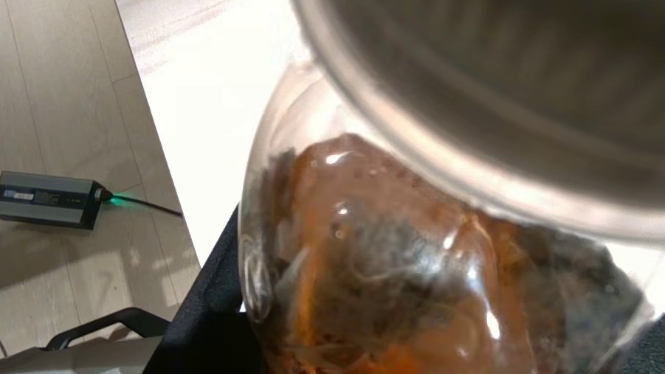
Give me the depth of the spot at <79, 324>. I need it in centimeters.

104.0 centimeters

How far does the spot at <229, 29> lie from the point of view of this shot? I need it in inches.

11.5 inches

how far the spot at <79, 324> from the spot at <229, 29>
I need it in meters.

0.965 meters

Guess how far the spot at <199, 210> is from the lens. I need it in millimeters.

250 millimeters

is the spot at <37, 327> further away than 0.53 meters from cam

Yes

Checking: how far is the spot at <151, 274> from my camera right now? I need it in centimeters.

105.6 centimeters

